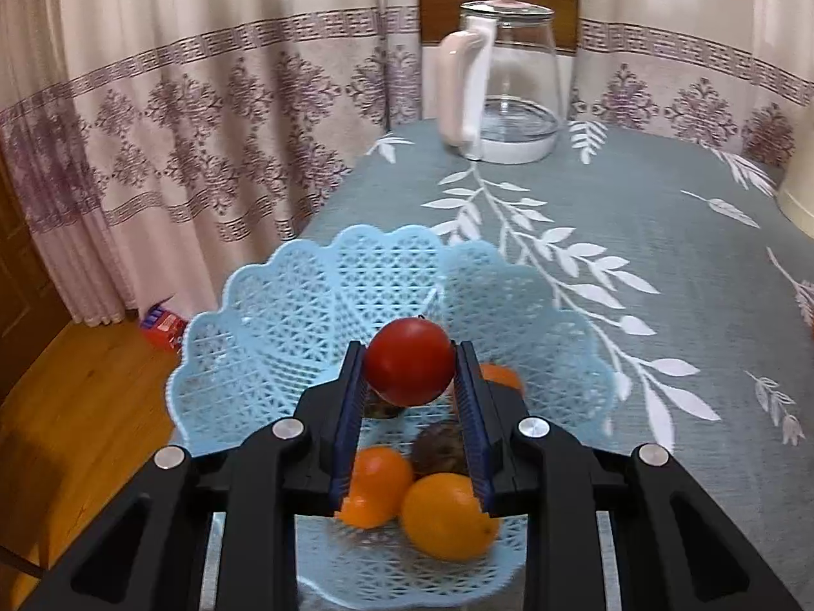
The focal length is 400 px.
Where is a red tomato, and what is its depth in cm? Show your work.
Position in the image: (409, 360)
Edge pixels: (364, 362), (454, 362)
Size in the image = 454 - 364 = 90 px
True size ~ 2.6 cm
Depth = focal length * true size / size in the image = 400 * 2.6 / 90 = 11.6 cm
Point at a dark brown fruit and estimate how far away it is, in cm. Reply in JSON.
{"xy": [439, 448], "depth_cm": 17.0}
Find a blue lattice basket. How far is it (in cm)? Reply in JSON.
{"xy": [257, 341], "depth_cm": 21.4}
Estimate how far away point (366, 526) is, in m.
0.14
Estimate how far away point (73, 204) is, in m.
0.94
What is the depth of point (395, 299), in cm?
26.0
